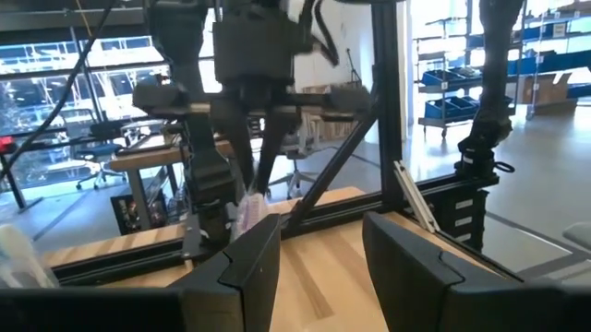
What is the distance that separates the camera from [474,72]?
3999 millimetres

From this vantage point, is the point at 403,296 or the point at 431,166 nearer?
the point at 403,296

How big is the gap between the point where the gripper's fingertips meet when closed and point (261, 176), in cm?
14.1

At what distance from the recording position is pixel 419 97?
423.5 cm

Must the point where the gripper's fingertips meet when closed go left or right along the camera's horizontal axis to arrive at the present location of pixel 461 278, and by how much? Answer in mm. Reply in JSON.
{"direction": "right", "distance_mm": 23}

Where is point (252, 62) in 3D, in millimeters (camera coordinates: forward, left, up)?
(218, 33, 78)

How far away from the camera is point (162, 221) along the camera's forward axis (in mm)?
2023

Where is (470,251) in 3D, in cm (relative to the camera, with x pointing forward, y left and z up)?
(45.7, -26.7, -12.7)

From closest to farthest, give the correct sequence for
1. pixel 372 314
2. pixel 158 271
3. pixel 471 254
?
1. pixel 372 314
2. pixel 471 254
3. pixel 158 271

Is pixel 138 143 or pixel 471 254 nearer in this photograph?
pixel 471 254

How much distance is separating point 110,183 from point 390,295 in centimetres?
430.0

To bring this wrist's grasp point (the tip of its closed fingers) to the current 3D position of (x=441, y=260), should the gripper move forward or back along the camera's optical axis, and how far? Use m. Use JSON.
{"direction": "back", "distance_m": 0.041}

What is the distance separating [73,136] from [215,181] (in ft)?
12.47

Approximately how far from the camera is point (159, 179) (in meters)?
2.33

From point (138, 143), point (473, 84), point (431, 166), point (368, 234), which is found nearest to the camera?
point (368, 234)

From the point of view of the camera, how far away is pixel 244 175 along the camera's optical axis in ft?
0.80

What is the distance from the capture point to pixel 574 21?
4.03m

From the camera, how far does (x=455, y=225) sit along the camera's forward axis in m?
0.66

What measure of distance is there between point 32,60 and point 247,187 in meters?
4.40

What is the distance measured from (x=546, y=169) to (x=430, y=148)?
130.3cm

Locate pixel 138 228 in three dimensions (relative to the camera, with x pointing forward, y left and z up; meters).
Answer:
(2.092, 1.116, -0.419)

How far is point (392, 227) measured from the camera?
0.298ft

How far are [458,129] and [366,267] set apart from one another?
14.301 ft

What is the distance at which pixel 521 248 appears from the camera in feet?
5.62

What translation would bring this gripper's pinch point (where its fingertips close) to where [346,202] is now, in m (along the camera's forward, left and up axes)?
(0.530, -0.095, -0.053)

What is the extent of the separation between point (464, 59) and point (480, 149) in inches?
168.97
